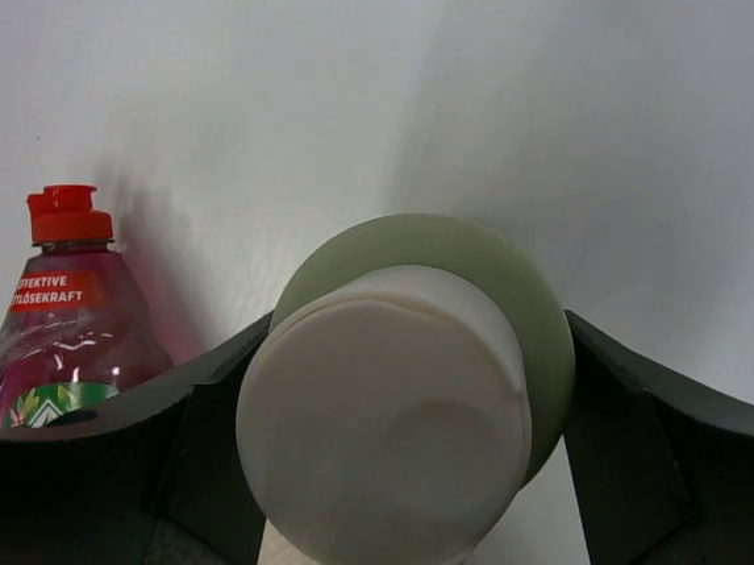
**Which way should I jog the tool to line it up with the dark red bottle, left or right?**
Left.

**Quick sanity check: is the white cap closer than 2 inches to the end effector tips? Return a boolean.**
False

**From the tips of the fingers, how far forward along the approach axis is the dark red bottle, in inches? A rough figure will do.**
1 inch.

